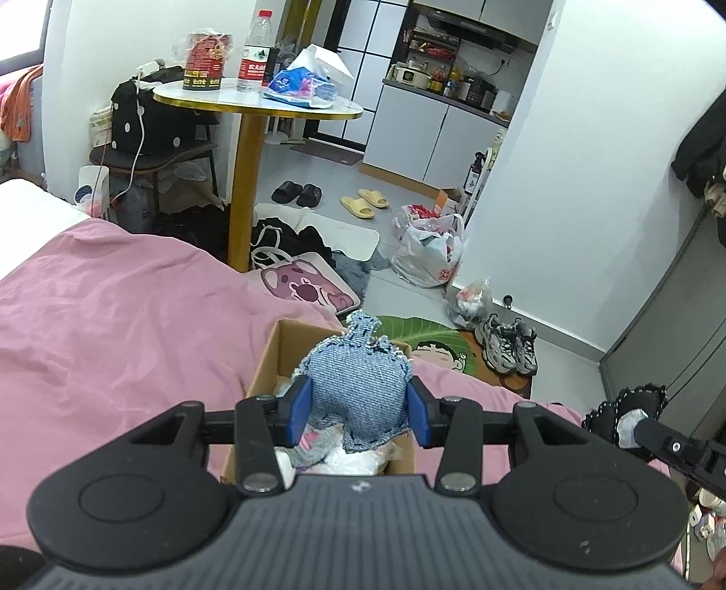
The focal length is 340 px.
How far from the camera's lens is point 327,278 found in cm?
119.8

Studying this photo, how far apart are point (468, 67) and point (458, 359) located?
7.373ft

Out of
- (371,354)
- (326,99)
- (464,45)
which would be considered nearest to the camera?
(371,354)

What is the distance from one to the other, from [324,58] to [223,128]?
86.1 cm

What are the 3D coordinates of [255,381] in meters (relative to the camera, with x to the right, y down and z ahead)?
(-0.096, 0.073, 0.297)

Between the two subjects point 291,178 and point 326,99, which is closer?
point 326,99

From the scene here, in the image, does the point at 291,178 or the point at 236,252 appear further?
the point at 291,178

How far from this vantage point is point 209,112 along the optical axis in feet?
3.577

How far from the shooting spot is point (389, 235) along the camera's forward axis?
5.716ft

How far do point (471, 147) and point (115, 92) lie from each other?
7.041ft

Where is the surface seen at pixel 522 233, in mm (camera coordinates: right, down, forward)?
(655, -281, 1224)

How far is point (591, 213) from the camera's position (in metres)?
1.062

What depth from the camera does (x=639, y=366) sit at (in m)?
1.076

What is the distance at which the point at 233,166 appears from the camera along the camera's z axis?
4.710 ft

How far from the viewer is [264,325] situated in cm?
45.8

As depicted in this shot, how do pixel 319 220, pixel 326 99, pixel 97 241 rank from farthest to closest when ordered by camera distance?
pixel 319 220, pixel 326 99, pixel 97 241

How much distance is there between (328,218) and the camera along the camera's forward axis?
67.75 inches

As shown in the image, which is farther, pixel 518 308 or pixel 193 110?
pixel 518 308

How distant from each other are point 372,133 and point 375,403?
2.499m

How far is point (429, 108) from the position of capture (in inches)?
80.25

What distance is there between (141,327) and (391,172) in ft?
7.608

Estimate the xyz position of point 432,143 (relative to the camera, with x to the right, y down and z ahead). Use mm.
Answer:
(523, -1140, 2178)

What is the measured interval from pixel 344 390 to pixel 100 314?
45.2 centimetres
